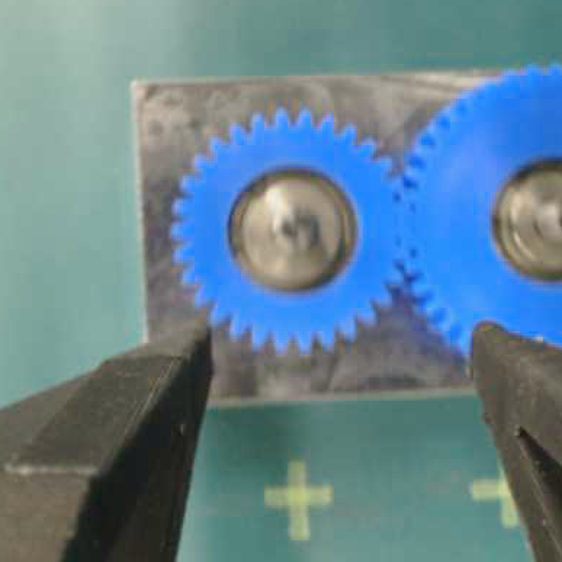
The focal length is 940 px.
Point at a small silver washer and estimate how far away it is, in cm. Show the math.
Position in the image: (292, 221)
Edge pixels: (230, 230), (356, 230)
Apparent size = 356 - 230 = 126 px
Actual size ≈ 3.4 cm
Distance = focal length · actual size / apparent size = 940 · 3.4 / 126 = 25.4 cm
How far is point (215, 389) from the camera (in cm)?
29.5
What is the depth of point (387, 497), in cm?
32.2
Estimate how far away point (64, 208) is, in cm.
31.3
